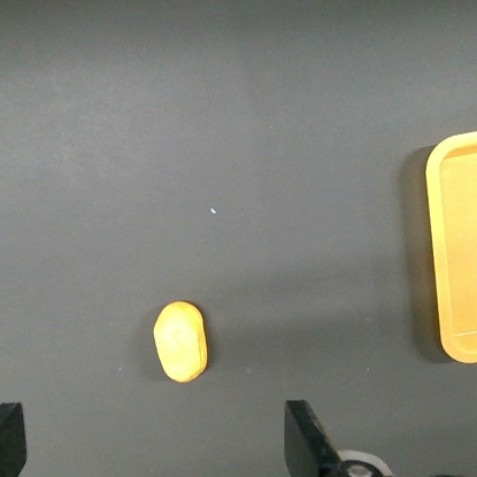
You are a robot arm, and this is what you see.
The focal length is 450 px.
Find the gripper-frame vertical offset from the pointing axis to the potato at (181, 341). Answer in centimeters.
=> It's 5.4 cm down in the gripper's frame.
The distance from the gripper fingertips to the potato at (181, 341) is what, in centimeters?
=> Estimated at 32.8 cm.
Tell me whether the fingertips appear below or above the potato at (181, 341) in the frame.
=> In the frame, the fingertips are below the potato at (181, 341).
